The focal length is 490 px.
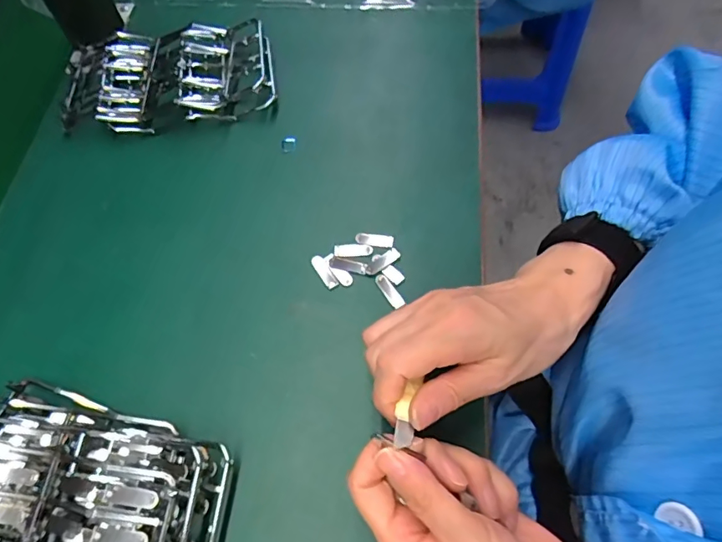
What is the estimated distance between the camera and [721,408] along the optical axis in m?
0.197

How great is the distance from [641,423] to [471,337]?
0.079m

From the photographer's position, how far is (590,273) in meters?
0.290

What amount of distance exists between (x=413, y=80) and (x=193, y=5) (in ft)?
0.775

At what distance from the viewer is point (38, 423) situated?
28.5 centimetres

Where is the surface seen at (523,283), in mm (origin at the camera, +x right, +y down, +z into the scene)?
(95, 7, 295)

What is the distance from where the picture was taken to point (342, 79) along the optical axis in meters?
0.445

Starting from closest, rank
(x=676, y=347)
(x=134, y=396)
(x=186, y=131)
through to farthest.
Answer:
(x=676, y=347) < (x=134, y=396) < (x=186, y=131)

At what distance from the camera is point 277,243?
1.195 ft

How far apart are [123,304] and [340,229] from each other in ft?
0.549

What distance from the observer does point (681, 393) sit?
0.698ft

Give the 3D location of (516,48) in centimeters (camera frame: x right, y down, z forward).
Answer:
(46.1, -66.9, 150.4)

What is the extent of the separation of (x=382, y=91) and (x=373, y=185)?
0.105 meters

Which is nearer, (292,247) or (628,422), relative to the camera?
(628,422)

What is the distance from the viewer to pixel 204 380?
316mm

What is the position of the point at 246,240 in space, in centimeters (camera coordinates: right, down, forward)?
(-8.8, -2.3, 36.5)

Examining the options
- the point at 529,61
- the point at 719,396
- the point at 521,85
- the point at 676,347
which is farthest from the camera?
the point at 529,61

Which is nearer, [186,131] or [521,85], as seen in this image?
[186,131]

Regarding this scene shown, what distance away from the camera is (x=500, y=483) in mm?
251

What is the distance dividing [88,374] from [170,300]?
73mm

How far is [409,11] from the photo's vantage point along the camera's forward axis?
18.29 inches

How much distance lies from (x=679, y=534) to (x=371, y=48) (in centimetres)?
41.6

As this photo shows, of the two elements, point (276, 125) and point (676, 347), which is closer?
point (676, 347)
